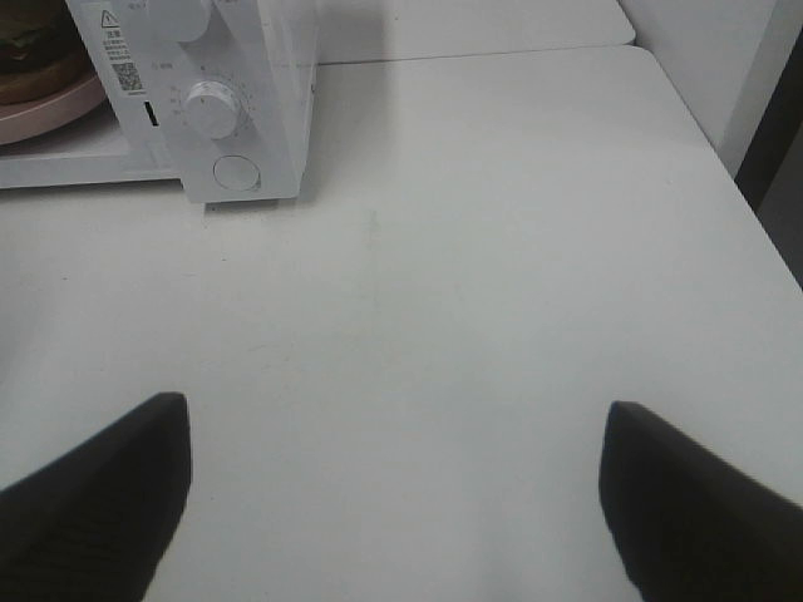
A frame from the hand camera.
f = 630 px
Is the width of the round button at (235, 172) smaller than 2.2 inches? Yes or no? Yes
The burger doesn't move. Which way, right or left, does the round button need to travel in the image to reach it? Left
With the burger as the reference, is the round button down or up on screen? Down
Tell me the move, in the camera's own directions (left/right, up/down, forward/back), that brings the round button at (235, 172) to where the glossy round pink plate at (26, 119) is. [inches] 6.1 inches to the left, 1.5 inches up, 0.5 inches back
